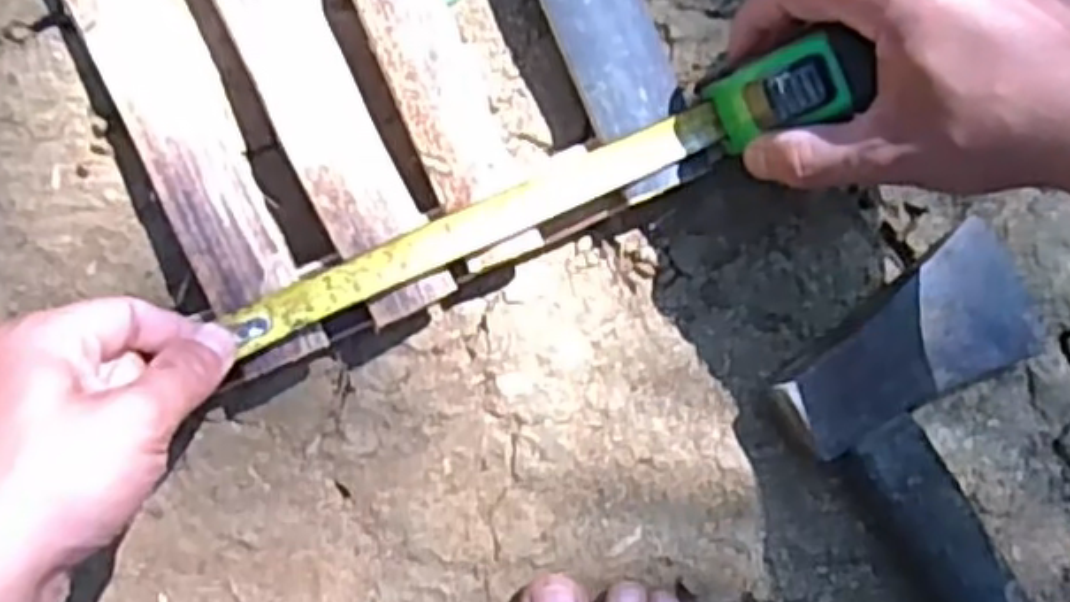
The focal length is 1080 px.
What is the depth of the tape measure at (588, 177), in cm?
42.0
